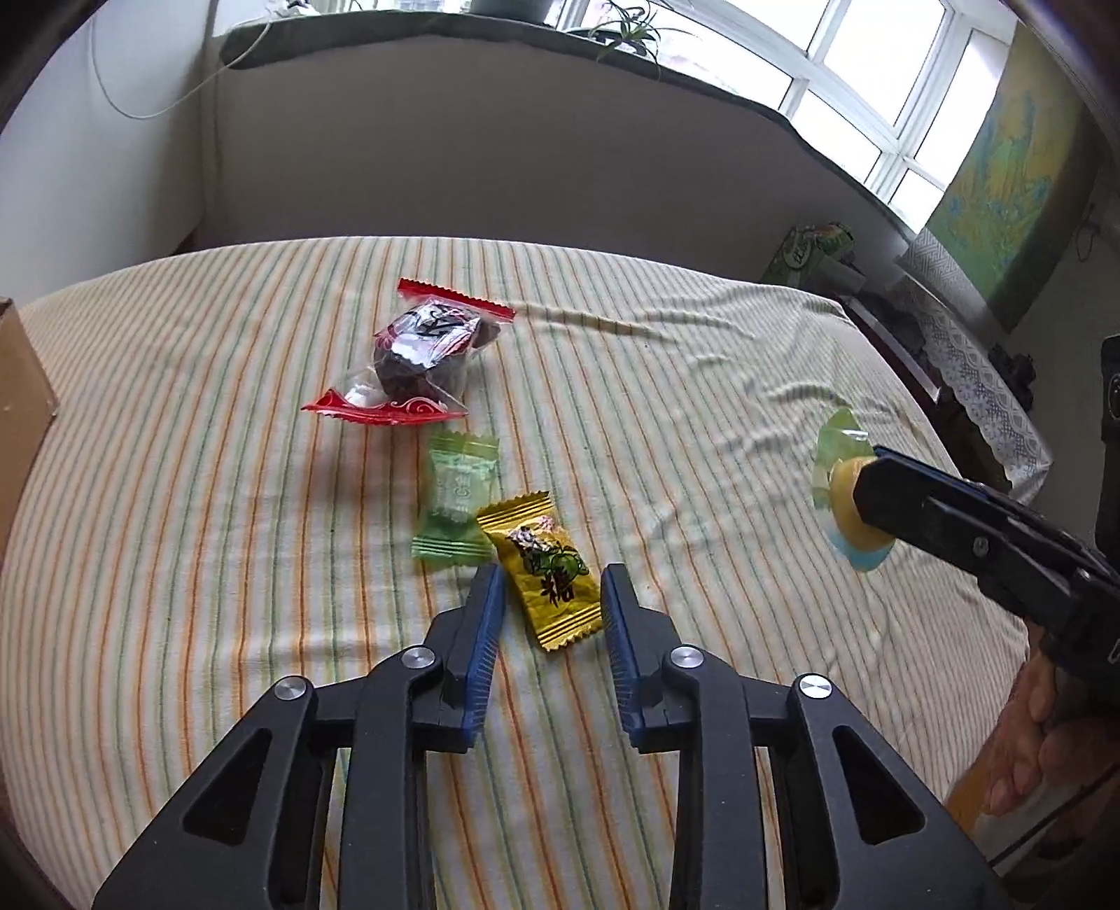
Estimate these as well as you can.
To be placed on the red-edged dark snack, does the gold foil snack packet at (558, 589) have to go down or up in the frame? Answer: Up.
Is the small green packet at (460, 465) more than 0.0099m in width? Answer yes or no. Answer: Yes.
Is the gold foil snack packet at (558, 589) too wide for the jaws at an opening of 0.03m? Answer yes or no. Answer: No.
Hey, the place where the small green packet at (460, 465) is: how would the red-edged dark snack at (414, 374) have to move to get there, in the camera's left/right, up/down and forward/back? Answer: 0.014m right, 0.029m down, 0.009m forward.
